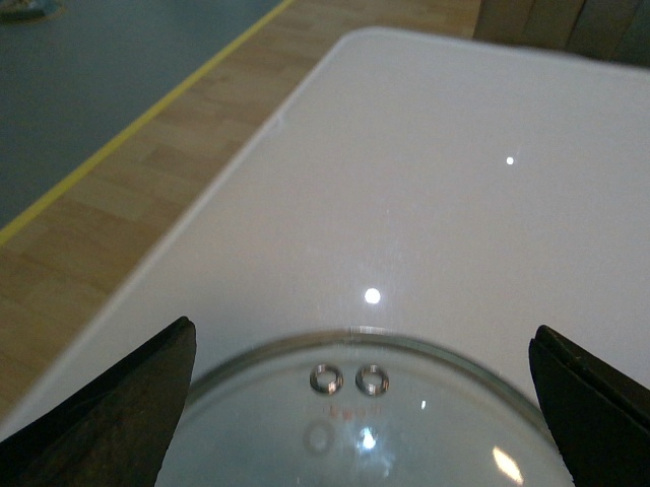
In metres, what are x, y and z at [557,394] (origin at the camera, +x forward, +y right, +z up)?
(0.090, 0.052, -0.032)

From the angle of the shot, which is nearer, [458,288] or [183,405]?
[183,405]

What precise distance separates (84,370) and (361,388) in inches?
6.02

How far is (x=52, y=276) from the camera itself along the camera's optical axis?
1.151 metres

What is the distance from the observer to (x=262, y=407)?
0.664 feet

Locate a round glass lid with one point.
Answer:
(366, 430)

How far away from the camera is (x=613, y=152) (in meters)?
0.339

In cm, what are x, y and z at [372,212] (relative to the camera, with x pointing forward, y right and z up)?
(30.0, 3.5, 2.7)

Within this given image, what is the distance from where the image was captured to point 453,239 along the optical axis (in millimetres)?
281

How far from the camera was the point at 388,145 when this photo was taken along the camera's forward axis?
352 mm

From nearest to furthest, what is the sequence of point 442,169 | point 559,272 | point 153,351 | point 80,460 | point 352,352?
1. point 80,460
2. point 153,351
3. point 352,352
4. point 559,272
5. point 442,169

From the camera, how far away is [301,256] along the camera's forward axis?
27.4 cm

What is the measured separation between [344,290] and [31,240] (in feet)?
4.434

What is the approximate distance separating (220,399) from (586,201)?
11.43 inches

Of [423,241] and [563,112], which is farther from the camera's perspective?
[563,112]

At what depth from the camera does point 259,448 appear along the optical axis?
0.629ft

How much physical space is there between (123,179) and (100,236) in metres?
0.284

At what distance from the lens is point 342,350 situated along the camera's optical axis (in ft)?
0.733
